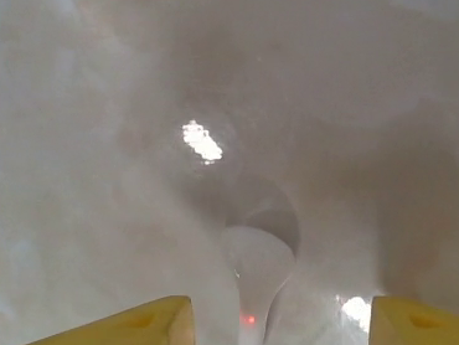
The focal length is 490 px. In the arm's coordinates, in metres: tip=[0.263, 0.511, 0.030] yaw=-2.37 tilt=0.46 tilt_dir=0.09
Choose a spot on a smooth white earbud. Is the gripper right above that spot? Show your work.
Smooth white earbud: pixel (261, 259)
Where the gripper would land: (307, 285)
Gap right in the picture ≈ -0.011 m
Gap up in the picture ≈ 0.004 m
Picture right, in the arm's axes = (cos(yaw), sin(yaw)) = (cos(-2.37), sin(-2.37)) = (-0.717, -0.697)
Picture up, in the arm's axes = (-sin(yaw), cos(yaw)) = (0.697, -0.717)
Move = gap right × picture right + gap up × picture up = -0.011 × (-0.717, -0.697) + 0.004 × (0.697, -0.717) = (0.011, 0.005) m
New position = tip + move = (0.263, 0.511) + (0.011, 0.005) = (0.274, 0.516) m
Distance to move = √(0.011² + 0.005²) = 0.012 m
Lined up (within 0.02 m)? 0.012 < 0.02, so yes
